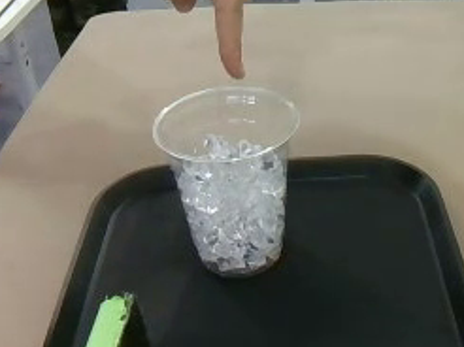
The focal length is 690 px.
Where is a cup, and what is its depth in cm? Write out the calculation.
Position in the image: (225, 136)
Endpoints: (207, 265), (231, 88)
Size in pixels = sqrt((231 - 207)**2 + (265 - 88)**2) = 179 px
Physical size ~ 12.1 cm
Depth = focal length * physical size / size in pixels = 690 * 12.1 / 179 = 46.6 cm
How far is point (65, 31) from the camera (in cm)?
224.4
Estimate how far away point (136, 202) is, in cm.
52.6
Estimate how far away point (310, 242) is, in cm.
48.1
